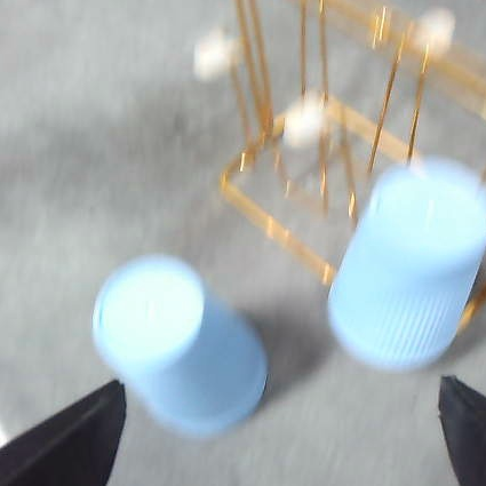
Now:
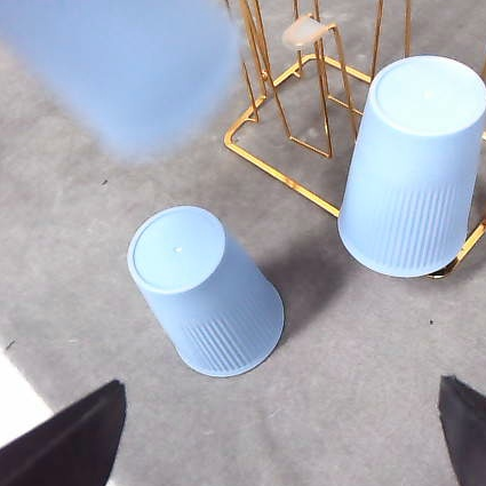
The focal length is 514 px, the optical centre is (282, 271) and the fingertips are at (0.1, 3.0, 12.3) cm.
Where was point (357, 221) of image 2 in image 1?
[348, 309]
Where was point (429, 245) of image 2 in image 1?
[421, 338]
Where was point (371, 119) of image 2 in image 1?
[370, 226]
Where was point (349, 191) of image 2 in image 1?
[342, 275]
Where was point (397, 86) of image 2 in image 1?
[399, 201]
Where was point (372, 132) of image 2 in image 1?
[370, 236]
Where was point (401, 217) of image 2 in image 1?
[394, 316]
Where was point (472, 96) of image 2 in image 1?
[474, 220]
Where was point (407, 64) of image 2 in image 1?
[411, 178]
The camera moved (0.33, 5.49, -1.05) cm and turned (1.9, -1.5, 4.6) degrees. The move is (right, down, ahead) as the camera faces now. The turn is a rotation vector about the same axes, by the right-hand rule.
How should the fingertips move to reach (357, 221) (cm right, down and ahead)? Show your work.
In image 1: (348, 309)
Lens distortion: small
Without the rotation = (348, 309) rotated by (-1.9, 1.5, -4.6) degrees = (365, 320)
Disparity in y = 320 − 221 = 99 px
Pixels from centre = 320 − 271 = 49 px
Depth = (focal length × move down − pixels from centre × move ahead) ÷ disparity = (514 × 5.49 − 49 × (-1.05)) ÷ 99 = (2821.86 − (-51.45)) ÷ 99 = 2873.31 ÷ 99 = 29.0 cm
Right of the camera = (x − centre x) × depth ÷ focal length = (357 − 282) × 29.0 ÷ 514 = 4.2 cm
Down from the camera = (y − centre y) × depth ÷ focal length = (221 − 271) × 29.0 ÷ 514 = -2.8 cm
Offset = (right, down, depth) − fingertips = (4.2, -2.8, 29.0) − (0.1, 3.0, 12.3) = (4.1, -5.8, 16.7) cm
Would the fingertips close on that exact spot? no
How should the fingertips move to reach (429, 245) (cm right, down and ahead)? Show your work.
In image 1: (421, 338)
Lens distortion: small
Without the rotation = (421, 338) rotated by (-1.9, 1.5, -4.6) degrees = (442, 344)
Disparity in y = 344 − 245 = 99 px
Pixels from centre = 344 − 271 = 73 px
Depth = (focal length × move down − pixels from centre × move ahead) ÷ disparity = (514 × 5.49 − 73 × (-1.05)) ÷ 99 = (2821.86 − (-76.65)) ÷ 99 = 2898.51 ÷ 99 = 29.3 cm
Right of the camera = (x − centre x) × depth ÷ focal length = (429 − 282) × 29.3 ÷ 514 = 8.4 cm
Down from the camera = (y − centre y) × depth ÷ focal length = (245 − 271) × 29.3 ÷ 514 = -1.5 cm
Offset = (right, down, depth) − fingertips = (8.4, -1.5, 29.3) − (0.1, 3.0, 12.3) = (8.3, -4.5, 17.0) cm
Would the fingertips close on that exact spot? no
